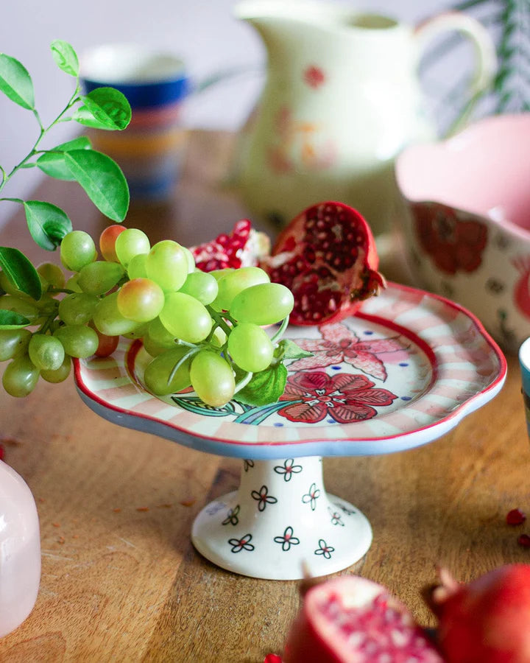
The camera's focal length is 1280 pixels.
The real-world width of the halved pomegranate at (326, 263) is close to 0.065 m.
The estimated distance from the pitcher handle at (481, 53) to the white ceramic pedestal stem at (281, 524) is 0.415 m.
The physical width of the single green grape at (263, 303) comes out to 0.018 m.
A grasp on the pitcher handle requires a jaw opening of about 0.050 m.
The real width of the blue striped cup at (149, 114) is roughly 0.071 m.
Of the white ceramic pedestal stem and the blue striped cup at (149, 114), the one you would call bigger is the blue striped cup.
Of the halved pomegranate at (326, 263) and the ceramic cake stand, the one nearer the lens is the ceramic cake stand.
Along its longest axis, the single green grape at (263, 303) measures 0.029 m.
